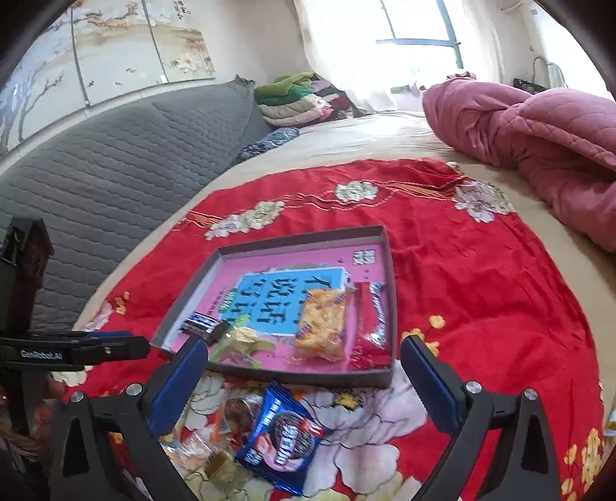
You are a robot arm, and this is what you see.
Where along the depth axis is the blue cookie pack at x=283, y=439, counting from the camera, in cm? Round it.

14

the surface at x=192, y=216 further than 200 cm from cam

Nope.

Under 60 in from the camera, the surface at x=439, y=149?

Yep.

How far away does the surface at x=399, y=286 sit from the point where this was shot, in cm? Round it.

27

